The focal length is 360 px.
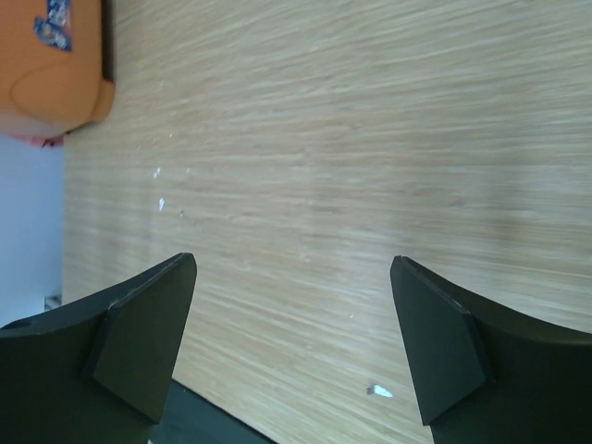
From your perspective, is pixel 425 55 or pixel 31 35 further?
pixel 31 35

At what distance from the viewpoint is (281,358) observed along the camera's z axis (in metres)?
0.346

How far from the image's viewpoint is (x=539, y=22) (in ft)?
0.703

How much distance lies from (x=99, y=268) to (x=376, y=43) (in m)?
0.539

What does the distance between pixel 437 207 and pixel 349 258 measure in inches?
3.22

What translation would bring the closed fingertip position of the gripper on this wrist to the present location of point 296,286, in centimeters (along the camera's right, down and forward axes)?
(0.2, 4.1, 18.4)

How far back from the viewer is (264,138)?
0.356m

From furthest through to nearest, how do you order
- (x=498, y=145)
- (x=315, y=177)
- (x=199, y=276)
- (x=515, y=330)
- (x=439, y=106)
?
(x=199, y=276)
(x=315, y=177)
(x=439, y=106)
(x=498, y=145)
(x=515, y=330)

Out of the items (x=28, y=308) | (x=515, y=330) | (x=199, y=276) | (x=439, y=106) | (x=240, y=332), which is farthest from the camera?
(x=28, y=308)

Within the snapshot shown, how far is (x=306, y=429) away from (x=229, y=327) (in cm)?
12.8

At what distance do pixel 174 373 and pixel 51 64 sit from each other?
1.417ft

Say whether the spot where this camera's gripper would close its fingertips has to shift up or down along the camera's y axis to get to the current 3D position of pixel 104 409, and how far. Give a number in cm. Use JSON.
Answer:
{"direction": "down", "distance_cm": 2.5}

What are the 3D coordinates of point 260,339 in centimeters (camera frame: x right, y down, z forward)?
(-3.7, 11.9, 36.4)

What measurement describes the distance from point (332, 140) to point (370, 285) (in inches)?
4.89

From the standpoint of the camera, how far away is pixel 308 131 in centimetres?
32.2

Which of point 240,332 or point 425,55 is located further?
point 240,332

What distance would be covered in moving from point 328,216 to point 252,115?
0.137 m

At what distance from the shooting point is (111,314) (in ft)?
0.279

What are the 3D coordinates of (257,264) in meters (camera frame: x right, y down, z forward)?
(-0.040, 0.043, 0.365)

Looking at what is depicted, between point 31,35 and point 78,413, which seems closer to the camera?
point 78,413

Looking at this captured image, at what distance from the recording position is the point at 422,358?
0.372 ft

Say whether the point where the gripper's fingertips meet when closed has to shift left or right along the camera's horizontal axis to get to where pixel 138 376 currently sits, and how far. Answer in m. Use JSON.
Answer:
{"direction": "left", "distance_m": 0.041}

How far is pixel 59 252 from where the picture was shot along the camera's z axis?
2.490 ft

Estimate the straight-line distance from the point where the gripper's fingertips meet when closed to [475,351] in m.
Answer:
0.082

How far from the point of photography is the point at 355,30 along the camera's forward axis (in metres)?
0.291

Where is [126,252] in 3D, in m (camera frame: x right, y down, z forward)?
(-0.253, 0.045, 0.532)

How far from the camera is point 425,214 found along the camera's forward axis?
259mm
